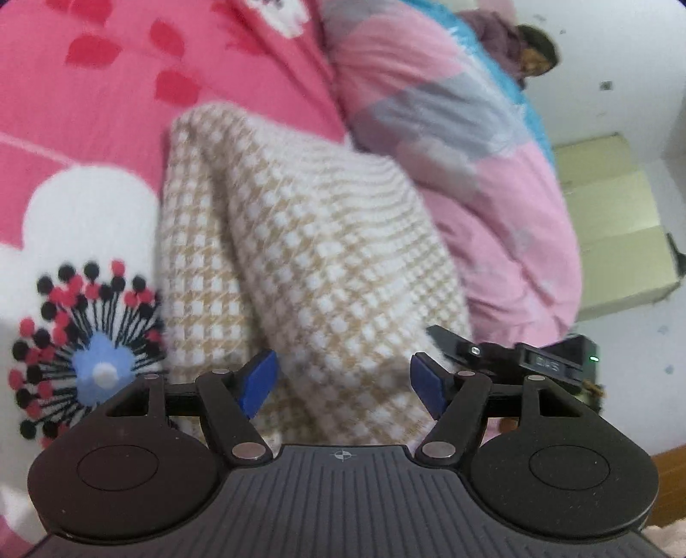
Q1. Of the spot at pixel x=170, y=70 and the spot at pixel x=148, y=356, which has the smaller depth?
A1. the spot at pixel x=148, y=356

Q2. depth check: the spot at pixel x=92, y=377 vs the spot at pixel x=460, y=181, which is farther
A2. the spot at pixel x=460, y=181

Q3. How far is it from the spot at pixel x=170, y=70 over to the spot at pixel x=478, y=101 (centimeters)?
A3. approximately 36.0 centimeters

